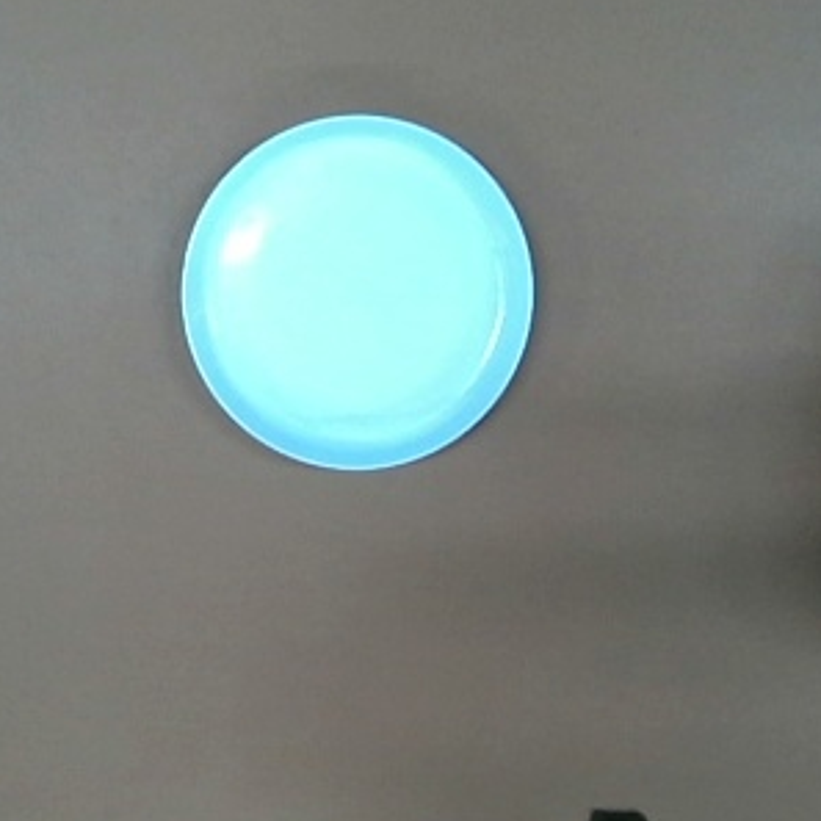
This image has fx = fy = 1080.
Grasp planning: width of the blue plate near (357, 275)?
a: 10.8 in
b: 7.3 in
b
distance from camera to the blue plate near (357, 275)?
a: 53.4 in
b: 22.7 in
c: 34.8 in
b
